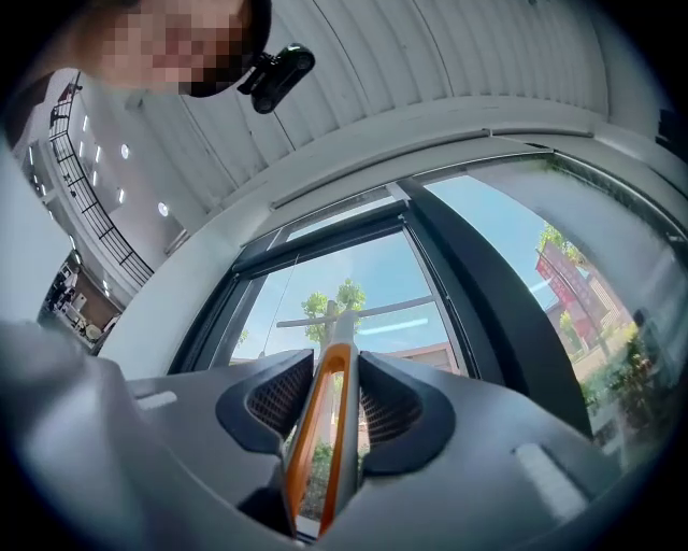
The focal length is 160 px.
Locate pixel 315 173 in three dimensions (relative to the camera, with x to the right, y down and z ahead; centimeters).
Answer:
(-18.4, -73.0, 108.1)

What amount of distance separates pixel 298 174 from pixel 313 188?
182mm

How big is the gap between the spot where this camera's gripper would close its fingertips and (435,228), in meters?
0.35

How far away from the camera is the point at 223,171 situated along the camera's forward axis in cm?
124.4

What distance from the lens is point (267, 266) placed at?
658 mm

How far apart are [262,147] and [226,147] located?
0.39 metres

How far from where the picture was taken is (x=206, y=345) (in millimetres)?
491

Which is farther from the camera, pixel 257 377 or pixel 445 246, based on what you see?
pixel 445 246

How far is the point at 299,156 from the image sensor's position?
1.09 metres

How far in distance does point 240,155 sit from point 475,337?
1.89 m

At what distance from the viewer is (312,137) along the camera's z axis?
108.2 centimetres

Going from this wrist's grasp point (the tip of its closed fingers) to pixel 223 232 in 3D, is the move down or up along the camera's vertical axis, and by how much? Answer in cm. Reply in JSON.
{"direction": "up", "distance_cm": 27.0}

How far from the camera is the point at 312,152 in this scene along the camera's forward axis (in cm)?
105.6

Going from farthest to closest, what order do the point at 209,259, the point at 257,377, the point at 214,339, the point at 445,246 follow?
the point at 209,259 > the point at 214,339 > the point at 445,246 > the point at 257,377

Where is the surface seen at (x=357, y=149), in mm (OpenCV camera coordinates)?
(117, -862, 967)

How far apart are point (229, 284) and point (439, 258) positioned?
82.3 cm

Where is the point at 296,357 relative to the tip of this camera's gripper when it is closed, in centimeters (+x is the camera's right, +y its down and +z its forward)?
(-2.1, 0.0, -1.4)

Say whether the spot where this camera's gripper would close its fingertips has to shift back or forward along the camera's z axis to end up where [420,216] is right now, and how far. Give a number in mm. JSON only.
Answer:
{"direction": "forward", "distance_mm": 308}

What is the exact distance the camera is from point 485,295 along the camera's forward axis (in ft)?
0.61

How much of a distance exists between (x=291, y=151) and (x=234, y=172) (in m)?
0.63

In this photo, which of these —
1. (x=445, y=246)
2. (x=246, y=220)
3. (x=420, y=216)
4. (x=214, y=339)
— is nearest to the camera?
(x=445, y=246)

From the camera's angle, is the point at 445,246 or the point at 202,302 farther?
the point at 202,302

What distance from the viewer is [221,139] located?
1033 mm

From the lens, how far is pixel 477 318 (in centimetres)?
18.9

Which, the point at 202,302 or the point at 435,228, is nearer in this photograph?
the point at 435,228

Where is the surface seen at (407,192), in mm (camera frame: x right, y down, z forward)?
(237, -284, 513)

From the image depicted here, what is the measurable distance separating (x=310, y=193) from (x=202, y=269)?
848 mm
